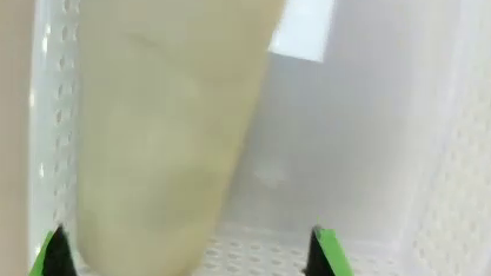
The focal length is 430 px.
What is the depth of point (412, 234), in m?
0.231
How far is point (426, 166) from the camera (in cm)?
22.6
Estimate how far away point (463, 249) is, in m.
0.228
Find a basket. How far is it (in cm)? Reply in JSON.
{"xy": [400, 120], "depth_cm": 22.5}
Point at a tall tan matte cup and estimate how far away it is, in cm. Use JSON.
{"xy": [183, 1], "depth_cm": 12.9}
